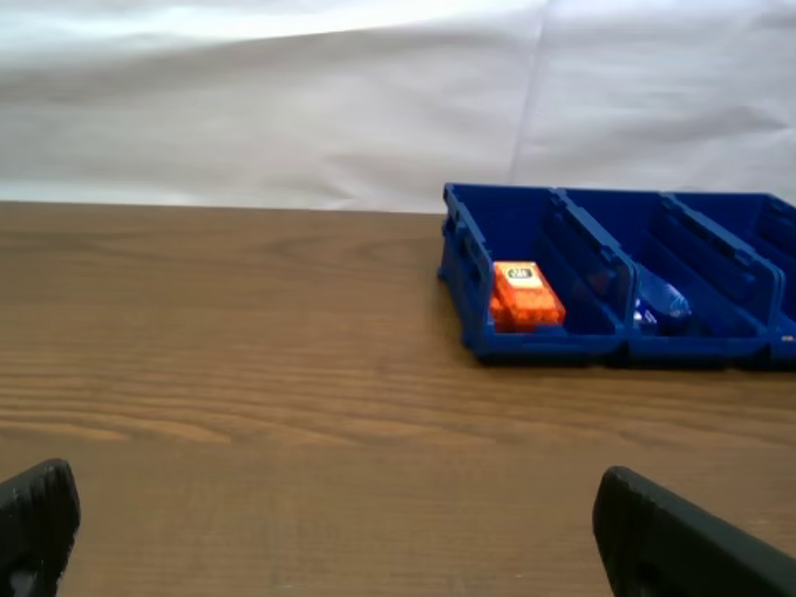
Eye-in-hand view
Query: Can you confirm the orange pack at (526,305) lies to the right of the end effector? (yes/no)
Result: Yes
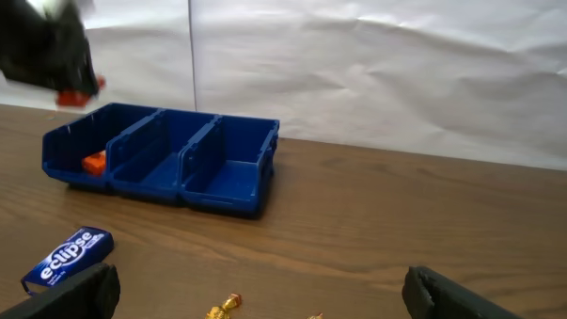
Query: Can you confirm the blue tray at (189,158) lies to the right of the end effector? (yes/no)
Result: No
